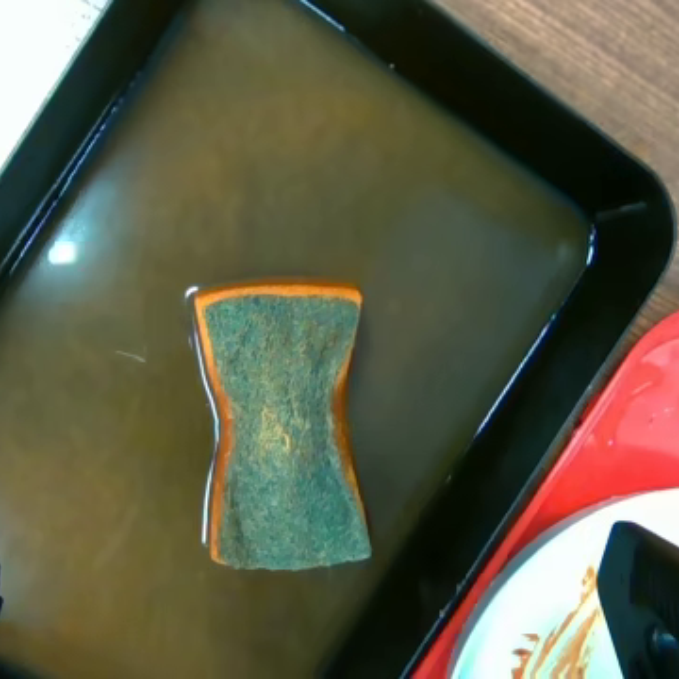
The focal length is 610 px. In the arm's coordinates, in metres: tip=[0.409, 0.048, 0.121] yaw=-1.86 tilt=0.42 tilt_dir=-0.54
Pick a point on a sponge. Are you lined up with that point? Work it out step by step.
Sponge: at (281, 425)
Where the gripper would land: (259, 431)
Error right in the image ≈ 0.007 m
Error up in the image ≈ 0.002 m
Image right, in the arm's axes = (cos(yaw), sin(yaw)) = (cos(-1.86), sin(-1.86)) = (-0.285, -0.958)
Image up, in the arm's axes = (-sin(yaw), cos(yaw)) = (0.958, -0.285)
Move = error right × image right + error up × image up = 0.007 × (-0.285, -0.958) + 0.002 × (0.958, -0.285) = (0.000, -0.007) m
Target = tip + move = (0.409, 0.048) + (0.000, -0.007) = (0.409, 0.041) m
Distance to move = √(0.000² + (-0.007)²) = 0.007 m
Lined up (within 0.02 m)? 0.007 < 0.02, so yes
